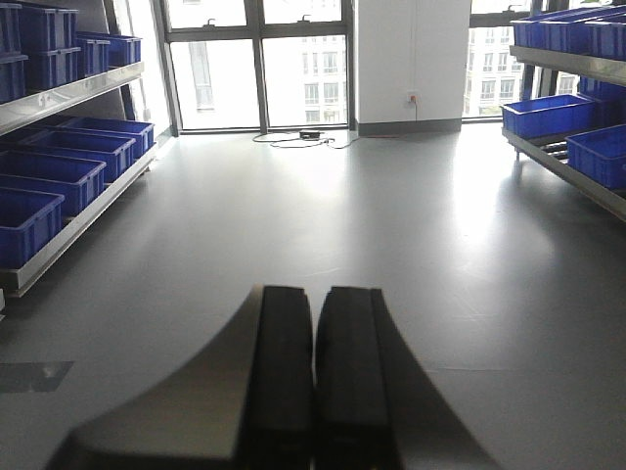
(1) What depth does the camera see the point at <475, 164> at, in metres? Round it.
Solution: 3.24
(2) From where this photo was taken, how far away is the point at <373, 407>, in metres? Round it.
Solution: 0.08
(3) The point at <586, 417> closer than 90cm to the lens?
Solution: No.
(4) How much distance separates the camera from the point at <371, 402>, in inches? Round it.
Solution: 3
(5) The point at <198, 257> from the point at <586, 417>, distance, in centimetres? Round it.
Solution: 156
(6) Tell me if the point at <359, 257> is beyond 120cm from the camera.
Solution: Yes.
